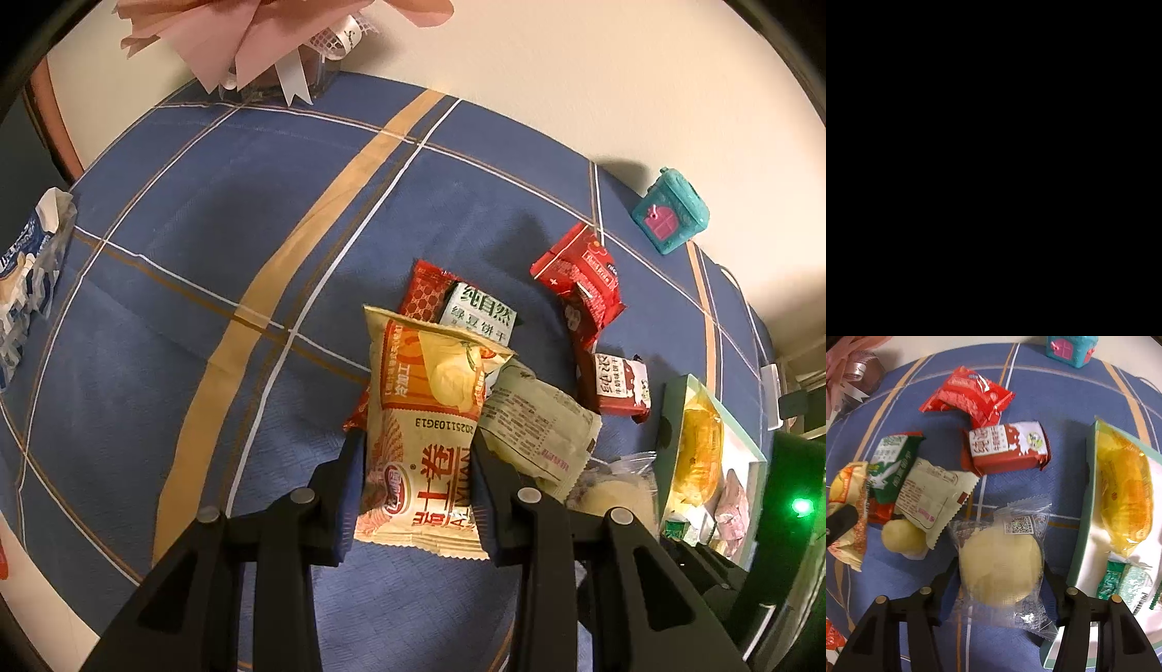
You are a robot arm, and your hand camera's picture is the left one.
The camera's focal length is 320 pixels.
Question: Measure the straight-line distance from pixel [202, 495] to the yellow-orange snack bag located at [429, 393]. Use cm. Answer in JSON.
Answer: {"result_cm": 15.1}

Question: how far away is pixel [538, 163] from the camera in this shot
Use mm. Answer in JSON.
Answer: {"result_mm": 289}

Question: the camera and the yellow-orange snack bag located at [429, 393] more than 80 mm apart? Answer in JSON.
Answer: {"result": true}

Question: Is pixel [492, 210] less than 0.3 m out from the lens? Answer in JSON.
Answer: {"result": true}

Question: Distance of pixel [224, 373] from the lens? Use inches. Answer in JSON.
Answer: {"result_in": 6.6}

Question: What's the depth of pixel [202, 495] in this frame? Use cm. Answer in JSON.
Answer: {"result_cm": 14.4}

